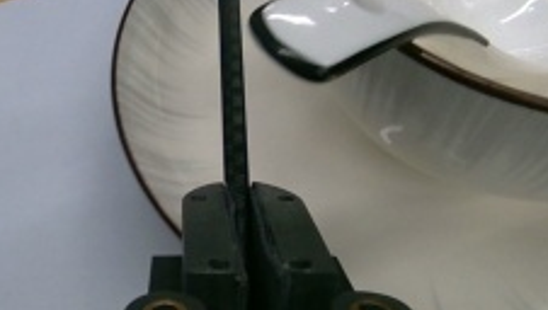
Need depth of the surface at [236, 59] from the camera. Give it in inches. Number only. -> 5.1
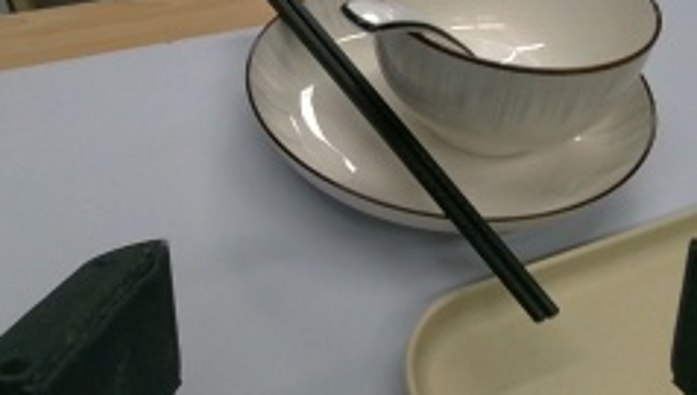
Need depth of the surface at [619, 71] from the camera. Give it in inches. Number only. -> 8.9
